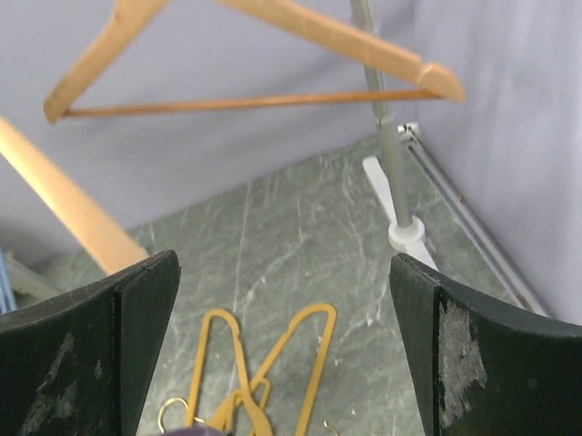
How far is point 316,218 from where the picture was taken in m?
0.674

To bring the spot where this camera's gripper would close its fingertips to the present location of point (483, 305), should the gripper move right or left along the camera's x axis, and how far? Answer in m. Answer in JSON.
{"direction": "right", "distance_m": 0.049}

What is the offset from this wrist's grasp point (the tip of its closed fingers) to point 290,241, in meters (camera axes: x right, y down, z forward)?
(-0.010, 0.030, 0.508)

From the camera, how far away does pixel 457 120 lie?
57.5 centimetres

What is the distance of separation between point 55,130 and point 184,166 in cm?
22.9

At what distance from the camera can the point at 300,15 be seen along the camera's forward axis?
0.267 m

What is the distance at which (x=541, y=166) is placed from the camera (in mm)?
415

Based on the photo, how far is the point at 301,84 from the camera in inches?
26.19

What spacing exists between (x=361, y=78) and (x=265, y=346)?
0.513 meters

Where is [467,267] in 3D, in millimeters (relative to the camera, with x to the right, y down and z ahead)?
(256, 78, 535)

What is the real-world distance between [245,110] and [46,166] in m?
0.487

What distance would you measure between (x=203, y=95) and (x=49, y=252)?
52.9 centimetres

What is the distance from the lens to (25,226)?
2.438ft

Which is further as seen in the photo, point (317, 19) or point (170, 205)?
point (170, 205)

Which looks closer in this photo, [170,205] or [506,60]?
[506,60]

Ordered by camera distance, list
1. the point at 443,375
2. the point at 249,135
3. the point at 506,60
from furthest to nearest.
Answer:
the point at 249,135 → the point at 506,60 → the point at 443,375

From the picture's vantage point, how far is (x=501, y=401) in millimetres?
69

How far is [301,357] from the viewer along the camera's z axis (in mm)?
522

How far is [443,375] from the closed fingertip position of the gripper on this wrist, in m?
0.074

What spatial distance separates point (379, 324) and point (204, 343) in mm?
280

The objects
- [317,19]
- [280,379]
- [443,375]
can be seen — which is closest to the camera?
[443,375]

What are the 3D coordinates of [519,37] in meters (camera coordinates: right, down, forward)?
(0.237, -0.190, 0.378)

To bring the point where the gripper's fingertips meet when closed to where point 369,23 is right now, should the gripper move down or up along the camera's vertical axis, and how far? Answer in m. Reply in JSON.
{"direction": "up", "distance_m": 0.188}

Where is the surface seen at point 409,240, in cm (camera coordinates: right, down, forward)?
(17.6, 3.9, 56.2)

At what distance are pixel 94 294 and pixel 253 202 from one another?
65.5 centimetres

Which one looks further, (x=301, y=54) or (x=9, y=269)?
(x=301, y=54)

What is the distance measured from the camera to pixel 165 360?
0.579 metres
